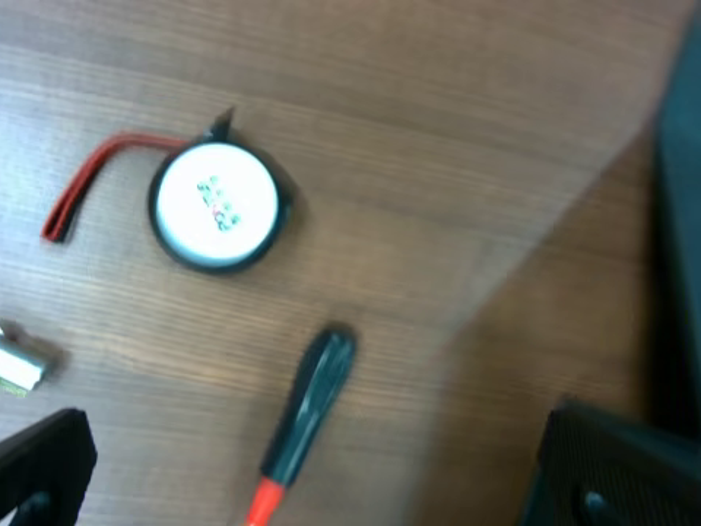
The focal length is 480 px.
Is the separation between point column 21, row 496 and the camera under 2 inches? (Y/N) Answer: N
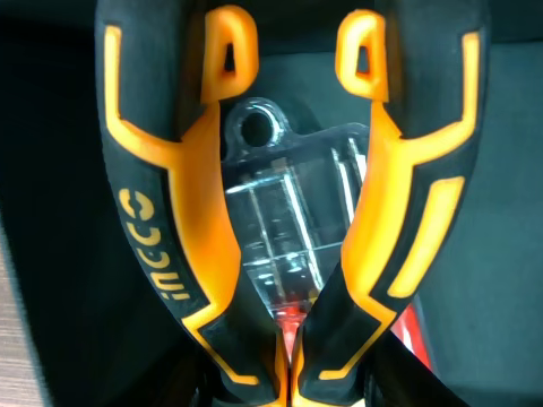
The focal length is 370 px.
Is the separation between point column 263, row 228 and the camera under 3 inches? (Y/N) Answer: N
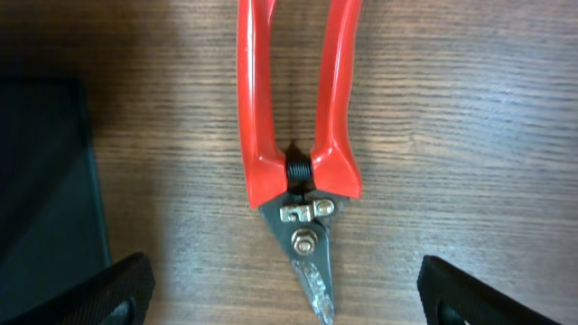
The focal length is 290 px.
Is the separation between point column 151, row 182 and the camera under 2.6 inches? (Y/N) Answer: N
